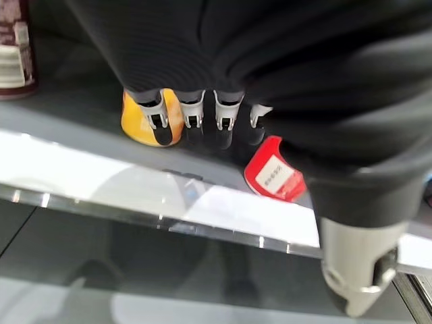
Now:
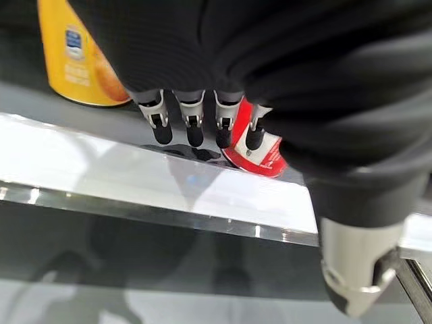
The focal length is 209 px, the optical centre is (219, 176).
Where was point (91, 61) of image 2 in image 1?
hidden
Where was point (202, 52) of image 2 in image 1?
on the gripper
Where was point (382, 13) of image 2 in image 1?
on the gripper
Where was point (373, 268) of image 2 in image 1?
on the gripper
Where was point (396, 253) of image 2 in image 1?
on the gripper
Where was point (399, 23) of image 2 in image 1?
on the gripper
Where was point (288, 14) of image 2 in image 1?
on the gripper
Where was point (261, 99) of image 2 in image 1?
on the gripper
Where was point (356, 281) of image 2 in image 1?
on the gripper
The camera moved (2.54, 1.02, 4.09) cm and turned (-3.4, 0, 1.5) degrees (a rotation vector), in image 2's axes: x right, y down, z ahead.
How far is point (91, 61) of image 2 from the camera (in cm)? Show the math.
Match in image 1: hidden, so can't triangulate
Estimated depth: about 14.7 cm
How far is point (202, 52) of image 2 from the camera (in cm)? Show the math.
Match in image 1: it moves with the camera, so can't triangulate
Estimated depth: about 6.2 cm
